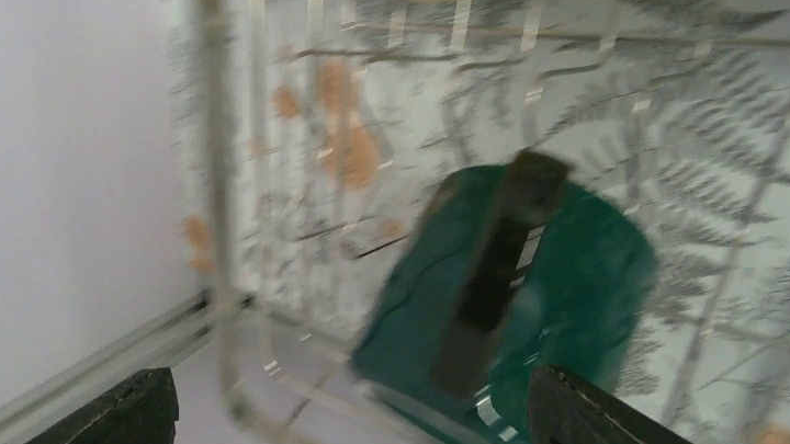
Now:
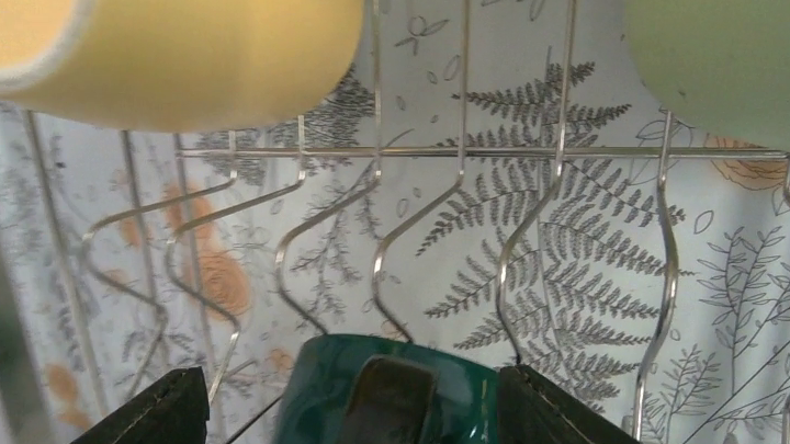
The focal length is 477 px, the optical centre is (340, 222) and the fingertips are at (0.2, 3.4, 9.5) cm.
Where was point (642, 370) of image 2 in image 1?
[737, 273]
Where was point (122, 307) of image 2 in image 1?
[260, 171]
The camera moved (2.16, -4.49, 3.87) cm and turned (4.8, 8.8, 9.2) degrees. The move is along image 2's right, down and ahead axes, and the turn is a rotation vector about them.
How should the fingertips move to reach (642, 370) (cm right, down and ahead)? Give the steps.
Same point in image 1: (737, 273)
Lens distortion: small
Corrected for the turn = (737, 273) rotated by (-4.8, -8.8, -9.2) degrees = (634, 254)
Parallax in y = 254 - 370 = -116 px
Pixels from centre = 254 - 222 = 32 px
Depth = (focal length · move down - pixels from centre · move ahead) / parallax = (477 · (-4.49) - 32 · 3.87) / (-116) = (-2141.73 - 123.84) / (-116) = -2265.57 / (-116) = 19.5 cm
Right of the camera ≈ 12.5 cm
Down from the camera ≈ 6.1 cm
Offset = (right, down, depth) - fingertips = (12.5, 6.1, 19.5) - (0.2, 3.4, 9.5) = (12.3, 2.7, 10.0) cm
Between the fingers? no
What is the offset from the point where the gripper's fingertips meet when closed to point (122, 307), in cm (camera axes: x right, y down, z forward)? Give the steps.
Same point in image 1: (260, 171)
Lens distortion: small
Corrected for the turn = (260, 171) rotated by (-4.8, -8.8, -9.2) degrees = (179, 230)
Parallax in y = 230 - 307 = -77 px
Pixels from centre = 230 - 222 = 8 px
Depth = (focal length · move down - pixels from centre · move ahead) / parallax = (477 · (-4.49) - 8 · 3.87) / (-77) = (-2141.73 - 30.96) / (-77) = -2172.69 / (-77) = 28.2 cm
Right of the camera = (x - centre x) · depth / focal length = (122 - 340) · 28.2 / 477 = -12.9 cm
Down from the camera = (y - centre y) · depth / focal length = (307 - 222) · 28.2 / 477 = 5.0 cm
Offset = (right, down, depth) - fingertips = (-12.9, 5.0, 28.2) - (0.2, 3.4, 9.5) = (-13.1, 1.6, 18.7) cm
Between the fingers? no
